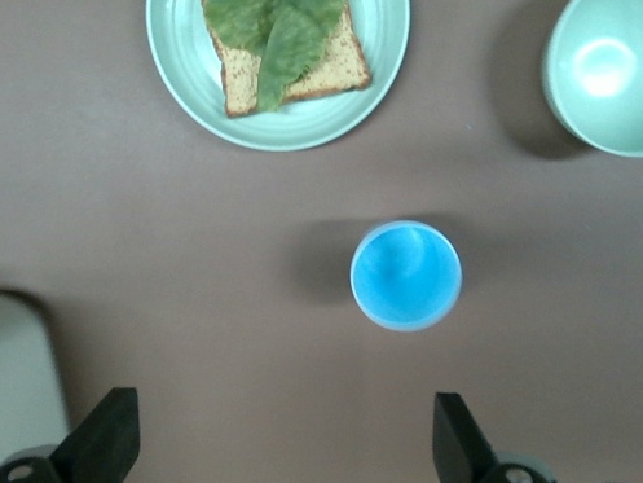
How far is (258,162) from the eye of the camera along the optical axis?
41.9 centimetres

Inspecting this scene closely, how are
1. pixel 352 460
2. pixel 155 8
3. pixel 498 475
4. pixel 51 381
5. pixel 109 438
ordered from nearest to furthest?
pixel 498 475, pixel 109 438, pixel 155 8, pixel 51 381, pixel 352 460

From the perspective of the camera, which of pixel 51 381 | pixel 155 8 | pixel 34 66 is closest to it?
pixel 155 8

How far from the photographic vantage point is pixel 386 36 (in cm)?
38.9

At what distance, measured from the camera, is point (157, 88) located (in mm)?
407

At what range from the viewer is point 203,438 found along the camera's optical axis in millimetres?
471

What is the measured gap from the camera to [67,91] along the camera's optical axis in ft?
1.334

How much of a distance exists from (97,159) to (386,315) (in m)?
0.270

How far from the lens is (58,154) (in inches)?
16.42

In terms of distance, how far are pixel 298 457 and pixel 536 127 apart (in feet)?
1.194

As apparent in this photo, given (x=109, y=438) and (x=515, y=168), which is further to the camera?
(x=515, y=168)

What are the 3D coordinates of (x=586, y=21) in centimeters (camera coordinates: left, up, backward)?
(-20.4, 16.9, -37.9)

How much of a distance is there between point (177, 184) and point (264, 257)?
3.78 inches

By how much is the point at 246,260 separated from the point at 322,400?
0.484 feet

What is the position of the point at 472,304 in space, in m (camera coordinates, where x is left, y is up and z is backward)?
(-0.133, -0.056, -0.445)

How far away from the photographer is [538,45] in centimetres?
40.0

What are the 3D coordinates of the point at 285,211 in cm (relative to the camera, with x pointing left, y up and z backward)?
(3.1, 2.6, -42.8)

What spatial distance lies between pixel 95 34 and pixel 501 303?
410 mm

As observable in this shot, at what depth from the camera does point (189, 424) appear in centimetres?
46.8

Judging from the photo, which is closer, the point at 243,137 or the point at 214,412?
the point at 243,137

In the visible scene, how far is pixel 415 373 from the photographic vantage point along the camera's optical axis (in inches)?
18.02

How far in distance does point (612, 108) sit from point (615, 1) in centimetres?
7.9

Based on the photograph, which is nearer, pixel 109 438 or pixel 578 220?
pixel 109 438
